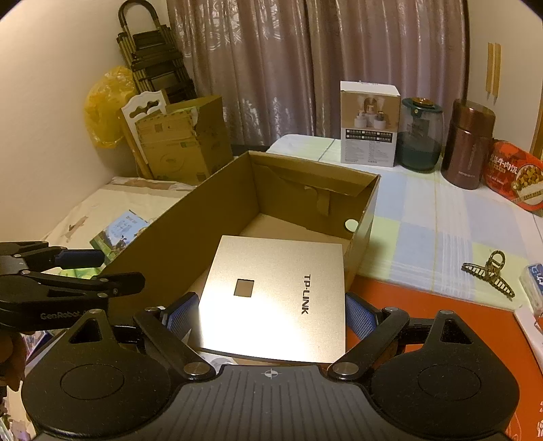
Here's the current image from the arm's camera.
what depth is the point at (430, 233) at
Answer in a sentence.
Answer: In camera coordinates, the point at (430, 233) has a depth of 386 millimetres.
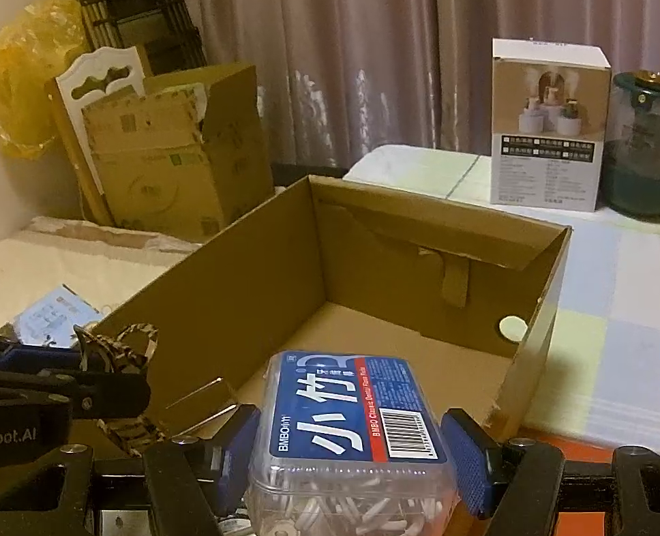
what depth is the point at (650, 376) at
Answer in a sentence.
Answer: In camera coordinates, the point at (650, 376) has a depth of 346 millimetres.
